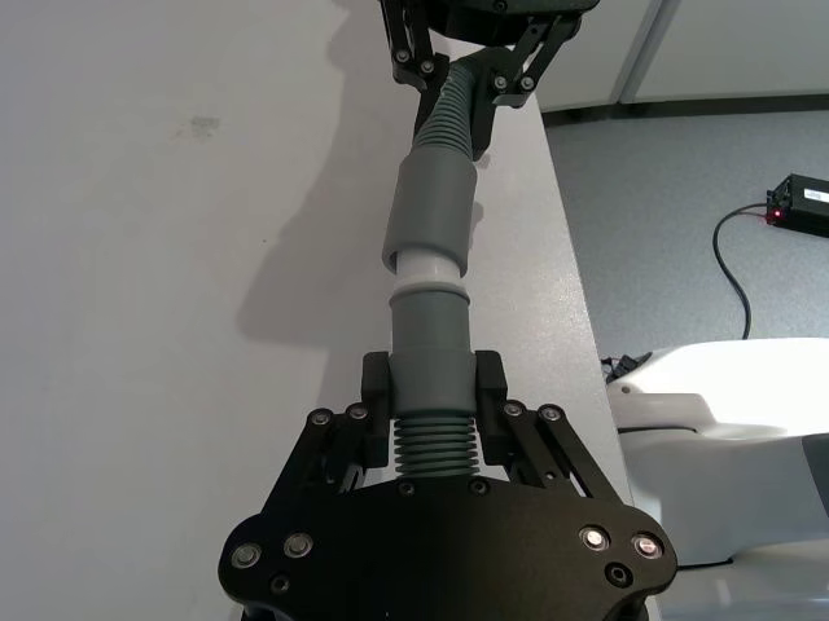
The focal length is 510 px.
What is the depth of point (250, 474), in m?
0.214
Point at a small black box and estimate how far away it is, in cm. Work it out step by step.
Location: (805, 205)
Edges: (794, 230), (806, 176)
Apparent span = sqrt((806 - 794)**2 + (230 - 176)**2) = 55 px
True span ~ 11.3 cm
Depth = focal length * true span / apparent span = 510 * 11.3 / 55 = 104.8 cm
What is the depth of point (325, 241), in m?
0.276
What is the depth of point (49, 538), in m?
0.192
